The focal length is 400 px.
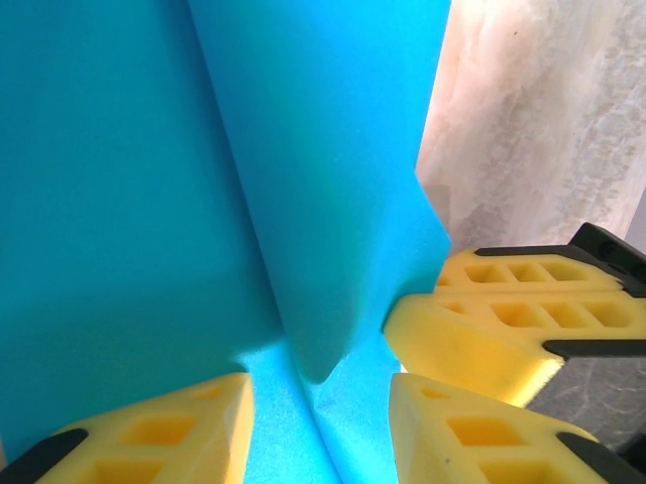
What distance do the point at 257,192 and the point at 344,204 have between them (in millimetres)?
18

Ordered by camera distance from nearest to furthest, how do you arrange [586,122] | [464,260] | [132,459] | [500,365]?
[132,459] → [500,365] → [464,260] → [586,122]

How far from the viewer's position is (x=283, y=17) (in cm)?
6.3

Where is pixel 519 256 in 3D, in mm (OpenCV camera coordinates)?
(59, 3, 115)

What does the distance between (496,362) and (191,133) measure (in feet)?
0.24

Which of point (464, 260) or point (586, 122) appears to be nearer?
point (464, 260)

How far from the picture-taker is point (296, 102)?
0.07 m

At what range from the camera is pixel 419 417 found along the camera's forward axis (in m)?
0.07

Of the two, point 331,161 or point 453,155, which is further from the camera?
point 453,155

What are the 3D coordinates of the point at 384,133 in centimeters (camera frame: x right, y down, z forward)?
(1.3, -2.2, 7.9)

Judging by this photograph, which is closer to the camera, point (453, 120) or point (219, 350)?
point (219, 350)

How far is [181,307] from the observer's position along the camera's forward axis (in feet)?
0.24

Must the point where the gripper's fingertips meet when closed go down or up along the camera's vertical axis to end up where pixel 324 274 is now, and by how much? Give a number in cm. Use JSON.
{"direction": "up", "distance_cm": 2.8}

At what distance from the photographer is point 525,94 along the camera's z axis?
5.67 inches

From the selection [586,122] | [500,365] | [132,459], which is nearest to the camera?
[132,459]

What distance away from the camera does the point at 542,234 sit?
0.22 metres

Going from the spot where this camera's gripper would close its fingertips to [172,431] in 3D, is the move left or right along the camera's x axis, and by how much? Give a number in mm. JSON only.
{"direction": "left", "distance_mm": 27}

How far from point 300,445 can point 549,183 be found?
0.568 feet

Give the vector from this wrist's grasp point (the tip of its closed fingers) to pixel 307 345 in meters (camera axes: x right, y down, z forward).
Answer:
(-0.003, -0.010, 0.003)

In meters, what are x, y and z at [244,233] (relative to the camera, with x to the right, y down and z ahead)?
(-0.014, -0.002, 0.078)

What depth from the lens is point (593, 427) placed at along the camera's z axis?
87mm

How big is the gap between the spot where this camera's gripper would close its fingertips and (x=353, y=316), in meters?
0.02

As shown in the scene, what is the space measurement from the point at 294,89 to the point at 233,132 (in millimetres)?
13

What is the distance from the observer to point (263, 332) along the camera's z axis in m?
0.09

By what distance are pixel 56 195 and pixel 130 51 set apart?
0.072ft

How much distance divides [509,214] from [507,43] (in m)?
0.07

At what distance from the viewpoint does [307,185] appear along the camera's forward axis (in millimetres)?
77
